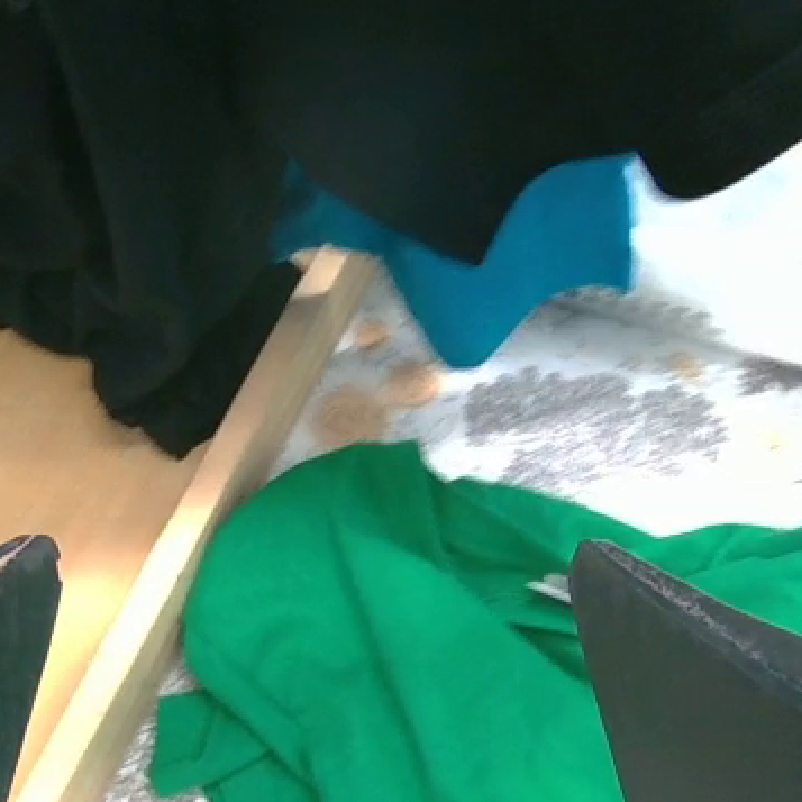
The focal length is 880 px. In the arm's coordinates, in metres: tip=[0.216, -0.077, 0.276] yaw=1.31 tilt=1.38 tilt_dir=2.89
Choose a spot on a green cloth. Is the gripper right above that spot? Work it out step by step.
Green cloth: pixel (392, 735)
Spot straight below the gripper: (340, 779)
Gap right in the image ≈ 0.021 m
Gap up in the image ≈ 0.016 m
Image right, in the arm's axes = (cos(yaw), sin(yaw)) = (cos(1.31), sin(1.31)) = (0.258, 0.966)
Image up, in the arm's axes = (-sin(yaw), cos(yaw)) = (-0.966, 0.258)
Move = gap right × image right + gap up × image up = 0.021 × (0.258, 0.966) + 0.016 × (-0.966, 0.258) = (-0.010, 0.024) m
Goal = tip + move = (0.216, -0.077) + (-0.010, 0.024) = (0.206, -0.053) m
Distance to move = √((-0.010)² + 0.024²) = 0.026 m
Lined up (within 0.02 m)? 0.026 ≥ 0.02, so no
